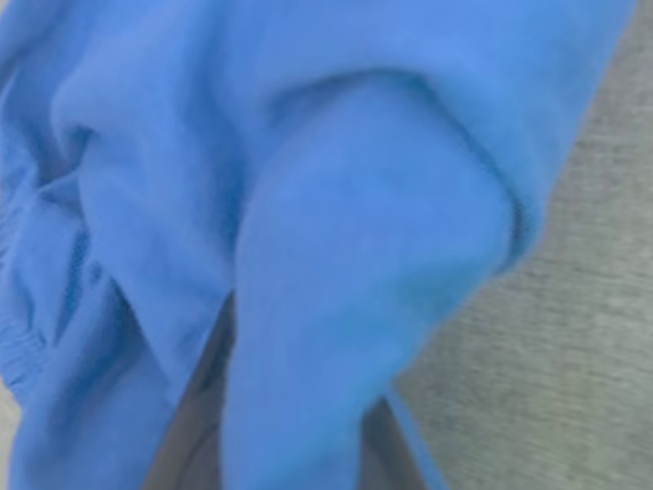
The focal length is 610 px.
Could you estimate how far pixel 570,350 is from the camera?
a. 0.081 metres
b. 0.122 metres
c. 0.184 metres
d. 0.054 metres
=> b
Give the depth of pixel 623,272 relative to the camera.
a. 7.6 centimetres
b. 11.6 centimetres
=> b
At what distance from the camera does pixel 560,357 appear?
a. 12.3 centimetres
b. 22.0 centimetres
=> a
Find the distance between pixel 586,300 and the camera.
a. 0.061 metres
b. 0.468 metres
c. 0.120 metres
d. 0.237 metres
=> c
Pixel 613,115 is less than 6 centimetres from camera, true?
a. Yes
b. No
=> b
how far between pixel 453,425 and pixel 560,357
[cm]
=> 2.7 centimetres.
